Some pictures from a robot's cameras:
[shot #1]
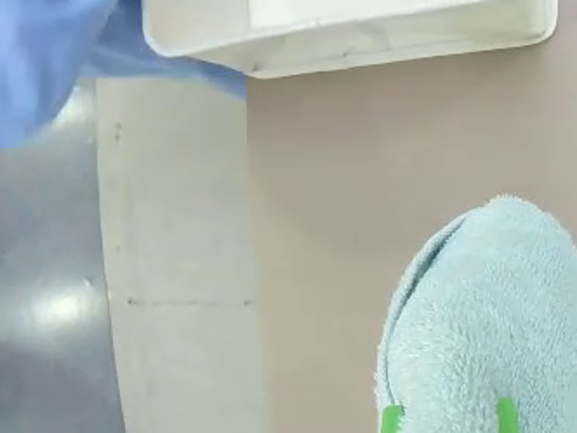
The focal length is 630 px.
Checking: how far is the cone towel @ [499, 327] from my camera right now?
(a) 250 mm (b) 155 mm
(b) 155 mm
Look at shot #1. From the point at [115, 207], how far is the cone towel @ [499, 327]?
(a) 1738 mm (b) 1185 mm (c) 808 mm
(a) 1738 mm
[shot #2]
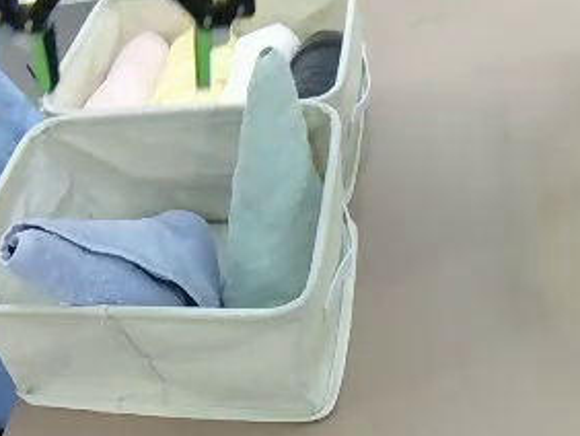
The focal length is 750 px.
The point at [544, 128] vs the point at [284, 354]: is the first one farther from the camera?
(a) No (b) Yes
(b) Yes
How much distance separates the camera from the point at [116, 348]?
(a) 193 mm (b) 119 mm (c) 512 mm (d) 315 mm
(c) 512 mm
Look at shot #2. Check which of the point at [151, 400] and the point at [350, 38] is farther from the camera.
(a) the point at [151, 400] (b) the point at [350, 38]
(b) the point at [350, 38]
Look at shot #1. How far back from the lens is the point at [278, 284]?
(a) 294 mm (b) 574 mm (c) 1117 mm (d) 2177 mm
(b) 574 mm
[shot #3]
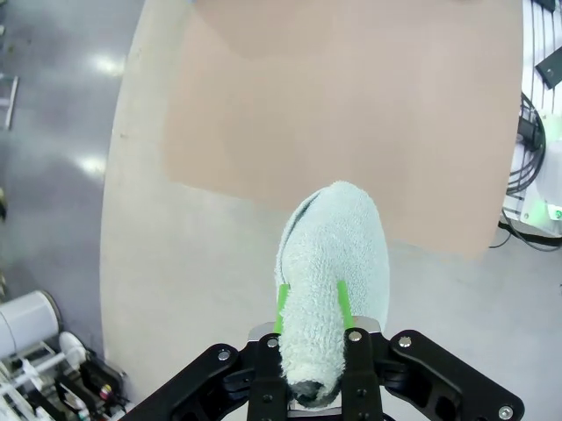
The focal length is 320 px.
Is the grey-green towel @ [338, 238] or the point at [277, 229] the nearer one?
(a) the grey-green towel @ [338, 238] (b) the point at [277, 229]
(a) the grey-green towel @ [338, 238]
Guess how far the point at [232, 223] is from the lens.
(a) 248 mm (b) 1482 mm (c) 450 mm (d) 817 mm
(b) 1482 mm
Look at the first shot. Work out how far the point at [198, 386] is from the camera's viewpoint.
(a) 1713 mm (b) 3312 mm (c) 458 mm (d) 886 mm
(a) 1713 mm
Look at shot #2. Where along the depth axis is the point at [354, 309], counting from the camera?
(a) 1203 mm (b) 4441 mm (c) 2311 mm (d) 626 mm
(d) 626 mm
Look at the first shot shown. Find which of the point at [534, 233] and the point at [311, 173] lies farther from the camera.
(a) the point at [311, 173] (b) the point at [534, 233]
(a) the point at [311, 173]
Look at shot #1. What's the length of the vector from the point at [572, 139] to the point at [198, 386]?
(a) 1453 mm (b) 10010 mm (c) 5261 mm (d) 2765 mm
(a) 1453 mm
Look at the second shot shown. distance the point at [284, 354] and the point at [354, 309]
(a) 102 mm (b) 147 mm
(b) 147 mm
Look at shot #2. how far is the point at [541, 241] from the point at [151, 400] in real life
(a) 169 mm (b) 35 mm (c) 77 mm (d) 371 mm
(d) 371 mm
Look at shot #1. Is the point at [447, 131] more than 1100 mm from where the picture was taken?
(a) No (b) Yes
(a) No
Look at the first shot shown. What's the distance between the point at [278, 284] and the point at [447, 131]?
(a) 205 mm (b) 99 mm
(a) 205 mm
